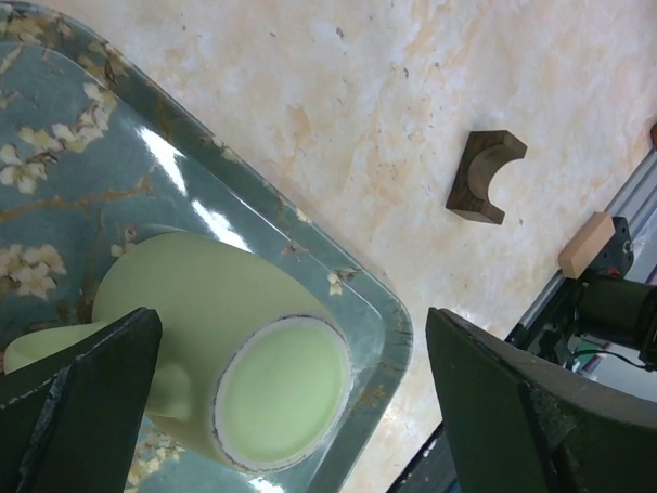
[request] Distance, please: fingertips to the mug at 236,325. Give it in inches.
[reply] 0.8 inches.
